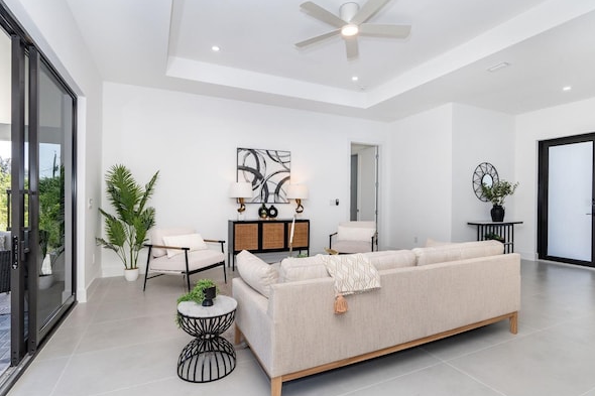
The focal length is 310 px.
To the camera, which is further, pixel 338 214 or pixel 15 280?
pixel 338 214

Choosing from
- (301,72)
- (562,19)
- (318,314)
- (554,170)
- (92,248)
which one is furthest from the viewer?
(554,170)

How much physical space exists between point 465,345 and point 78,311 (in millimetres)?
3713

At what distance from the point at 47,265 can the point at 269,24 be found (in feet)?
11.0

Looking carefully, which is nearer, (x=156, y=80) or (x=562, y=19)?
(x=562, y=19)

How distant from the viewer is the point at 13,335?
7.09 feet

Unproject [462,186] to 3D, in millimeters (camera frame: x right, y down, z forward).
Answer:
(3048, -204, 5752)

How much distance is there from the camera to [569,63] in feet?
13.3

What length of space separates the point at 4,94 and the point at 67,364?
1984mm

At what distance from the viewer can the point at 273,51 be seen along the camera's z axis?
4.33 m

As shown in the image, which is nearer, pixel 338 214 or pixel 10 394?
pixel 10 394

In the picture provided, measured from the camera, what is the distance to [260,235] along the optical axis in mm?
5314

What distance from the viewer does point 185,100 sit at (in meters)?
5.19

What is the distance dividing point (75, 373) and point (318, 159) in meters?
4.97

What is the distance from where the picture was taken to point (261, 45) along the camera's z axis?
4165 millimetres

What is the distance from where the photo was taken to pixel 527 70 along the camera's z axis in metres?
4.21

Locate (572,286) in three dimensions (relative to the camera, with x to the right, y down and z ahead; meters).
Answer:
(3.83, 1.24, 4.31)

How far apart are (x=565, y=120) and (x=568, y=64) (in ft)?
7.25

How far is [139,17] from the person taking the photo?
3.08 metres

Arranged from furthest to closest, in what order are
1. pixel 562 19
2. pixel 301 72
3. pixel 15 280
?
1. pixel 301 72
2. pixel 562 19
3. pixel 15 280

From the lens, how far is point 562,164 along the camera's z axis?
591 cm

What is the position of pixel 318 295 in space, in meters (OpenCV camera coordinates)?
(0.12, 0.59, 1.86)

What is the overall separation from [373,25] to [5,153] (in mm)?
3323
